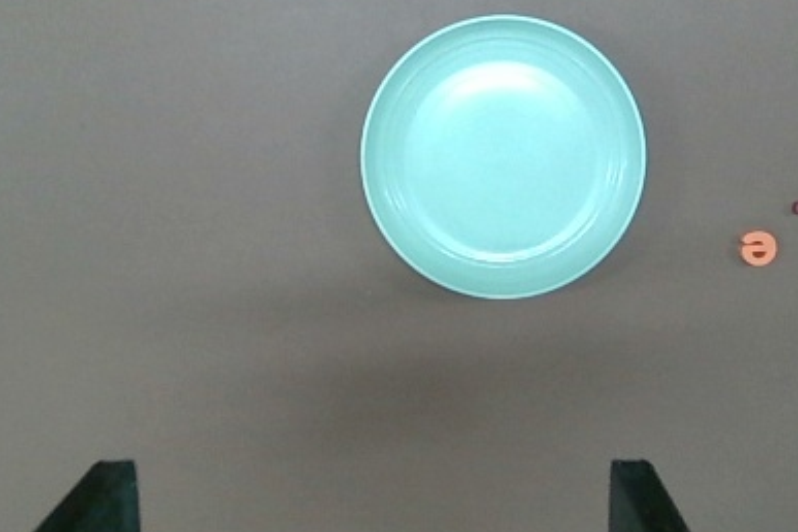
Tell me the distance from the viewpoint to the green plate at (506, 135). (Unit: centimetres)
57.0cm.
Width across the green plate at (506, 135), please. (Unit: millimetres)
195mm.
